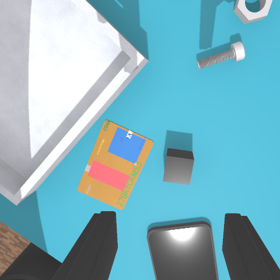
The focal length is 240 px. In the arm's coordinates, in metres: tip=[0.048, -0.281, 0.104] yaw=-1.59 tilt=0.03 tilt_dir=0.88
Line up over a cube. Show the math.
Cube: at (178, 166)
Going straight down, the gripper lands at: (174, 148)
Offset right in the image ≈ 0.004 m
Offset up in the image ≈ -0.010 m
Image right, in the arm's axes = (cos(yaw), sin(yaw)) = (cos(-1.59), sin(-1.59)) = (-0.019, -1.000)
Image up, in the arm's axes = (-sin(yaw), cos(yaw)) = (1.000, -0.019)
Move = offset right × image right + offset up × image up = 0.004 × (-0.019, -1.000) + (-0.010) × (1.000, -0.019) = (-0.010, -0.004) m
Target = tip + move = (0.048, -0.281) + (-0.010, -0.004) = (0.038, -0.285) m
Distance to move = √((-0.010)² + (-0.004)²) = 0.011 m
Already lined up (within 0.02 m)? 0.011 < 0.02, so yes
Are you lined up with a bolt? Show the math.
Bolt: at (225, 55)
Going straight down, the gripper lands at: (174, 148)
Offset right in the image ≈ 0.043 m
Offset up in the image ≈ 0.088 m
Image right, in the arm's axes = (cos(yaw), sin(yaw)) = (cos(-1.59), sin(-1.59)) = (-0.019, -1.000)
Image up, in the arm's axes = (-sin(yaw), cos(yaw)) = (1.000, -0.019)
Move = offset right × image right + offset up × image up = 0.043 × (-0.019, -1.000) + 0.088 × (1.000, -0.019) = (0.087, -0.045) m
Target = tip + move = (0.048, -0.281) + (0.087, -0.045) = (0.135, -0.326) m
Distance to move = √(0.087² + (-0.045)²) = 0.098 m
Lined up (within 0.02 m)? 0.098 ≥ 0.02, so no
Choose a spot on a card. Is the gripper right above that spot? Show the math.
Card: at (114, 164)
Going straight down, the gripper lands at: (174, 148)
Offset right in the image ≈ -0.062 m
Offset up in the image ≈ -0.018 m
Image right, in the arm's axes = (cos(yaw), sin(yaw)) = (cos(-1.59), sin(-1.59)) = (-0.019, -1.000)
Image up, in the arm's axes = (-sin(yaw), cos(yaw)) = (1.000, -0.019)
Move = offset right × image right + offset up × image up = -0.062 × (-0.019, -1.000) + (-0.018) × (1.000, -0.019) = (-0.017, 0.062) m
Target = tip + move = (0.048, -0.281) + (-0.017, 0.062) = (0.031, -0.219) m
Distance to move = √((-0.017)² + 0.062²) = 0.064 m
Lined up (within 0.02 m)? 0.064 ≥ 0.02, so no
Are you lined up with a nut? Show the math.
Nut: at (249, 15)
Going straight down, the gripper lands at: (174, 148)
Offset right in the image ≈ 0.061 m
Offset up in the image ≈ 0.118 m
Image right, in the arm's axes = (cos(yaw), sin(yaw)) = (cos(-1.59), sin(-1.59)) = (-0.019, -1.000)
Image up, in the arm's axes = (-sin(yaw), cos(yaw)) = (1.000, -0.019)
Move = offset right × image right + offset up × image up = 0.061 × (-0.019, -1.000) + 0.118 × (1.000, -0.019) = (0.117, -0.063) m
Target = tip + move = (0.048, -0.281) + (0.117, -0.063) = (0.165, -0.344) m
Distance to move = √(0.117² + (-0.063)²) = 0.133 m
Lined up (within 0.02 m)? 0.133 ≥ 0.02, so no
